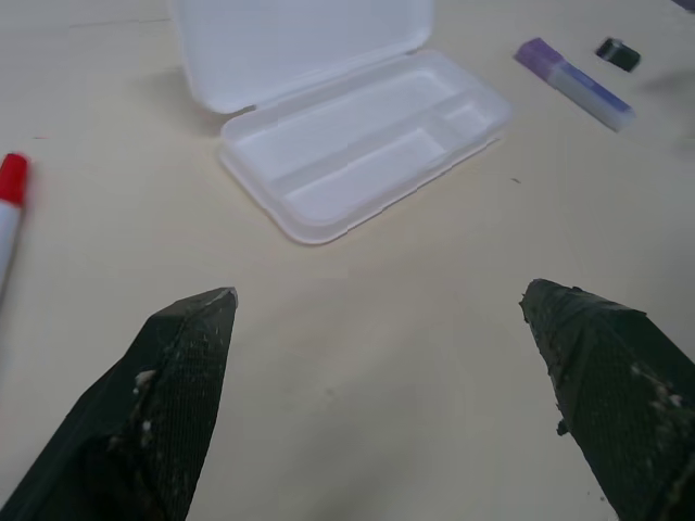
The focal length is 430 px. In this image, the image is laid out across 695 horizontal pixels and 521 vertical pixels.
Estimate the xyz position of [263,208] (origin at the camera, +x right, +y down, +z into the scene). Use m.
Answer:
(-0.046, -0.030, 0.240)

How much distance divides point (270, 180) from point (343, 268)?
67mm

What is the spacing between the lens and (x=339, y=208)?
0.805 feet

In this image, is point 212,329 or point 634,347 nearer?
point 634,347

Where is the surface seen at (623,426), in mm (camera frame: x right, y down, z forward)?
(44, 26, 67)

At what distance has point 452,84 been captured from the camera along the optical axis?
34.1cm

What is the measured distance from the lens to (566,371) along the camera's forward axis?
0.276 ft

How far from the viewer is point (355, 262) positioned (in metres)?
0.232

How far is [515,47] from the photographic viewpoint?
0.407 metres

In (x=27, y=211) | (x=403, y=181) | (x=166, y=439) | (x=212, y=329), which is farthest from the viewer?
(x=403, y=181)

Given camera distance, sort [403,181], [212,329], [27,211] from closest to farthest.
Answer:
[212,329] < [27,211] < [403,181]

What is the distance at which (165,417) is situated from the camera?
0.210 feet

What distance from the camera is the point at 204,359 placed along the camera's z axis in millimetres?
81

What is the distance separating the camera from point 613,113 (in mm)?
358

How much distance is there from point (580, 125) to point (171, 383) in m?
0.390

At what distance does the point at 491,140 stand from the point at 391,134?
0.262 ft

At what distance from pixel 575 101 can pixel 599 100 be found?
2.0 centimetres

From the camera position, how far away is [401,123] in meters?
0.299

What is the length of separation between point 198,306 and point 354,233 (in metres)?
0.164

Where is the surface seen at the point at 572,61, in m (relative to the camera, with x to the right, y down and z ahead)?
(0.223, -0.199, 0.417)

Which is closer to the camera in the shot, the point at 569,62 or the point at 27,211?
the point at 27,211

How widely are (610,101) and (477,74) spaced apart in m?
0.115
